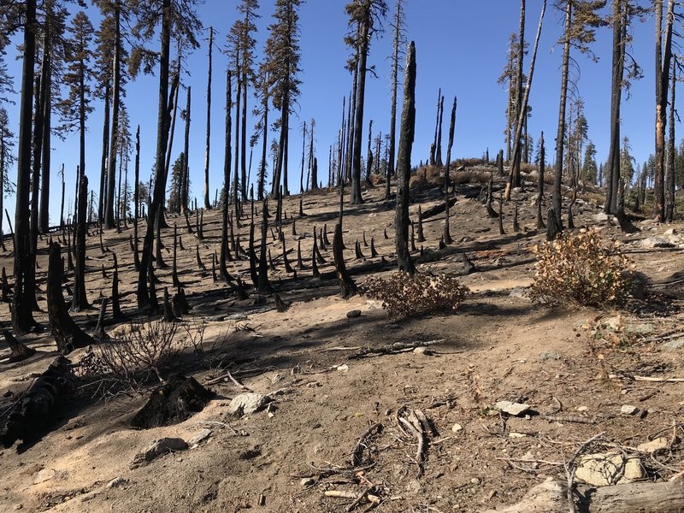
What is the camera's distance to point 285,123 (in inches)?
1203

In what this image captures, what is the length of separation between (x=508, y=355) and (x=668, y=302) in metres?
2.69

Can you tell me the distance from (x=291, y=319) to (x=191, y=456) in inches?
220

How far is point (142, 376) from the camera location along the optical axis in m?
6.93

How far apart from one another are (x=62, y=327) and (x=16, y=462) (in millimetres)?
4149

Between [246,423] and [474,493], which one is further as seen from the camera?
[246,423]

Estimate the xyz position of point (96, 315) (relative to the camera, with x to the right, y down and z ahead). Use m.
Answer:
(-7.16, 1.70, 13.21)

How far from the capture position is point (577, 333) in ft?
17.7

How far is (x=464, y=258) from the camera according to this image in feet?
42.8

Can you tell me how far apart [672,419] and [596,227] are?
610 inches

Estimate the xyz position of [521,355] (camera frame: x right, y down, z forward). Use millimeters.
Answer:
(2097, 1151, 5289)

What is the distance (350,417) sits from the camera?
14.4ft

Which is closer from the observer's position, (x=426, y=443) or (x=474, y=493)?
(x=474, y=493)

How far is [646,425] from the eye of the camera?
3.25 meters

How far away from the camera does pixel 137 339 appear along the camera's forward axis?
6.85 m

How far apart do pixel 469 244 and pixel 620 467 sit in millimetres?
15529

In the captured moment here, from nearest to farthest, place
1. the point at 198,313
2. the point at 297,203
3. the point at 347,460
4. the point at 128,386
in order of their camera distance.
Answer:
the point at 347,460
the point at 128,386
the point at 198,313
the point at 297,203

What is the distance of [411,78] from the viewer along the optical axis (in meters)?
11.5

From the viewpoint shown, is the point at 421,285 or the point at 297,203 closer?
the point at 421,285

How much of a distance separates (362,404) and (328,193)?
1363 inches

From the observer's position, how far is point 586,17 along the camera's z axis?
17.4m

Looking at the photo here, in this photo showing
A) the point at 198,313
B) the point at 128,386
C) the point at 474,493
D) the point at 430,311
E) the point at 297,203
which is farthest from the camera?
the point at 297,203

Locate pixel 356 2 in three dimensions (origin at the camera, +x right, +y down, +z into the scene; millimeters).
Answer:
(842, -14261, 25531)
